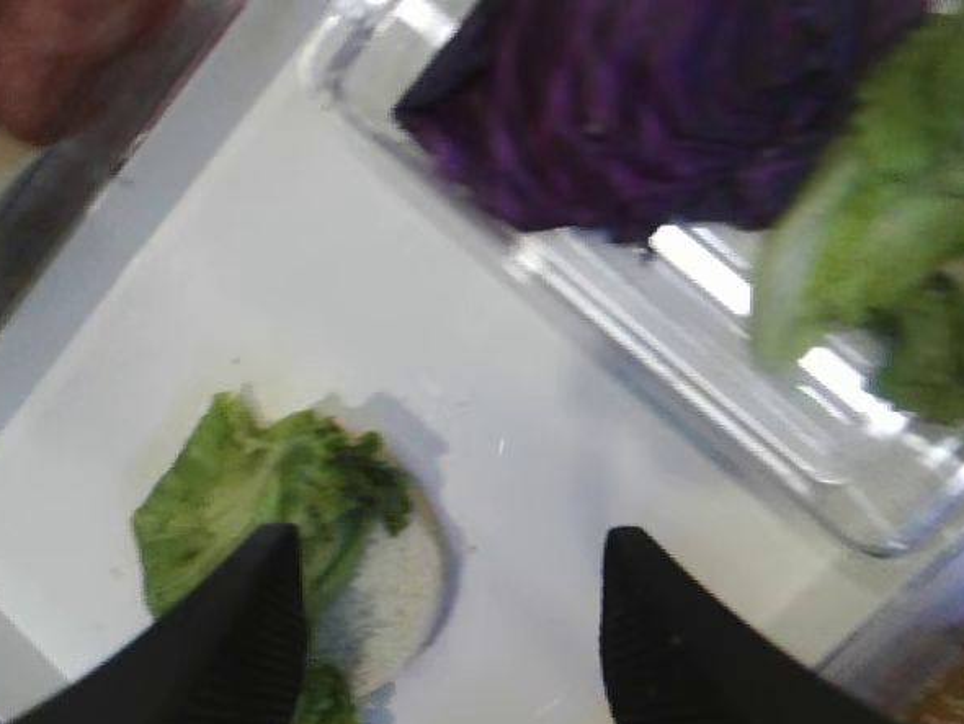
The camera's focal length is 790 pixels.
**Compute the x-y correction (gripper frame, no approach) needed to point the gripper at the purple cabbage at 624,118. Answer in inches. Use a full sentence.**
In the end effector's frame, pointing the fingers straight at the purple cabbage at 624,118 calls for a shift of 1.8 in right and 2.3 in up.

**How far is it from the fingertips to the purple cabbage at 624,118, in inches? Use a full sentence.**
The purple cabbage at 624,118 lies roughly 5.3 in from the fingertips.

